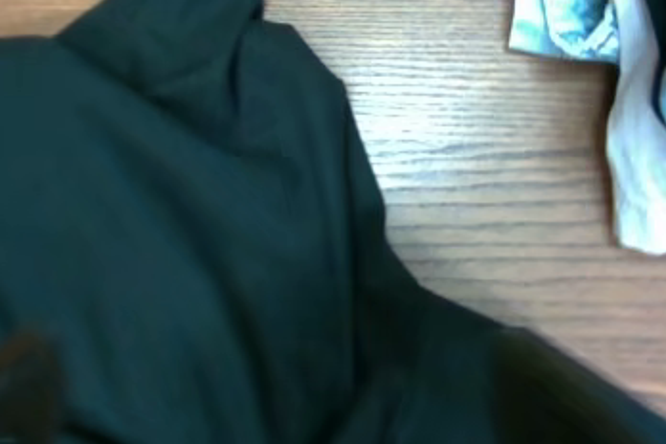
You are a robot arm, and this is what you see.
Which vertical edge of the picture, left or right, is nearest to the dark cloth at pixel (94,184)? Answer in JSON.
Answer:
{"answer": "left"}
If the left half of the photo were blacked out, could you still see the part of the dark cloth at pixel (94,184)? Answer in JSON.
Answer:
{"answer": "no"}
